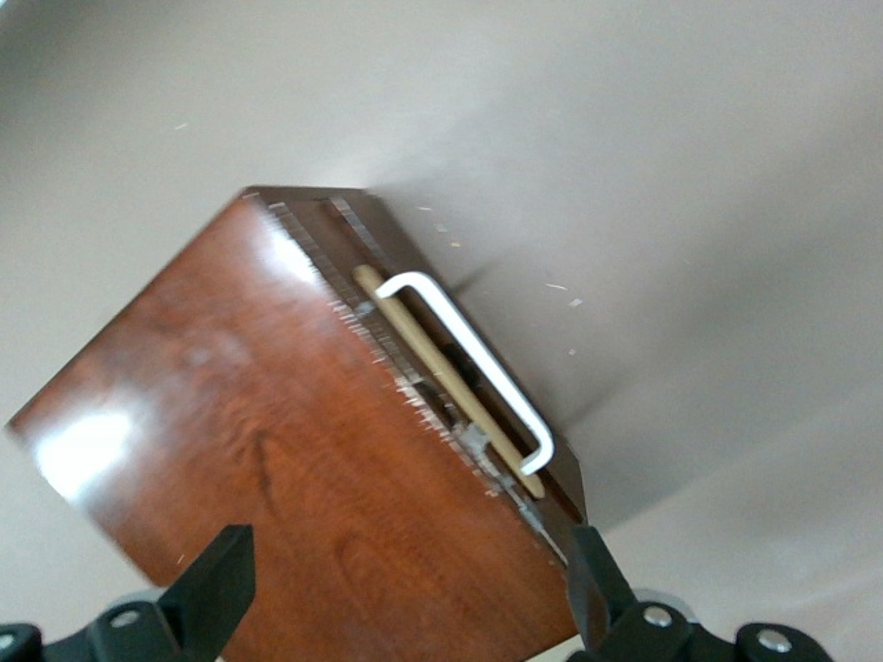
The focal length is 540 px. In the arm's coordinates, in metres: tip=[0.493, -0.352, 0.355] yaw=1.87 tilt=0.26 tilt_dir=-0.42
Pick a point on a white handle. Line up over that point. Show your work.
White handle: at (424, 286)
Going straight down, the gripper lands at: (482, 347)
Gap right in the picture ≈ -0.038 m
Gap up in the picture ≈ 0.040 m
Picture right, in the arm's axes = (cos(yaw), sin(yaw)) = (cos(1.87), sin(1.87)) = (-0.295, 0.956)
Picture up, in the arm's axes = (-sin(yaw), cos(yaw)) = (-0.956, -0.295)
Move = gap right × picture right + gap up × picture up = -0.038 × (-0.295, 0.956) + 0.040 × (-0.956, -0.295) = (-0.027, -0.048) m
Goal = tip + move = (0.493, -0.352) + (-0.027, -0.048) = (0.466, -0.400) m
Length of the move = √((-0.027)² + (-0.048)²) = 0.055 m
Lined up already (within 0.02 m)? 0.055 ≥ 0.02, so no
